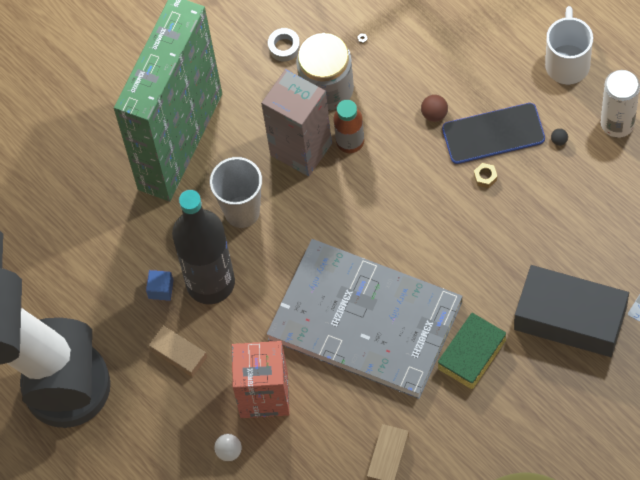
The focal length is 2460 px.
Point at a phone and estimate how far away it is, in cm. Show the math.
Pixel: (493, 133)
Edge pixels: (446, 144), (540, 122)
Size in the image = sqrt((540 - 446)^2 + (144 - 122)^2) = 97 px
True size: about 15.0 cm
Depth = focal length * true size / size in the image = 2460 * 15.0 / 97 = 380.4 cm
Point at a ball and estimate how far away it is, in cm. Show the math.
Pixel: (434, 108)
Edge pixels: (421, 108), (447, 108)
Size in the image = 447 - 421 = 26 px
True size: about 4.0 cm
Depth = focal length * true size / size in the image = 2460 * 4.0 / 26 = 378.5 cm
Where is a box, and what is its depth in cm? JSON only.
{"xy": [297, 122], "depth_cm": 366.4}
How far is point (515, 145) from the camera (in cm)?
382.0
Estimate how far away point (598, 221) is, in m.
3.769
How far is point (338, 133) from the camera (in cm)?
378.9
